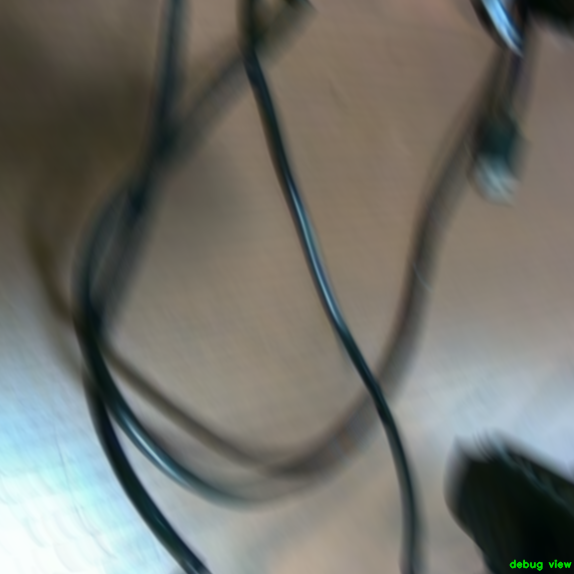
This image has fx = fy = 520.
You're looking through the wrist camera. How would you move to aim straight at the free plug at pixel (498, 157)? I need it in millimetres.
right: 135mm and up: 20mm
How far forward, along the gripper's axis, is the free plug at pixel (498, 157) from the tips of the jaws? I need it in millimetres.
approximately 180mm
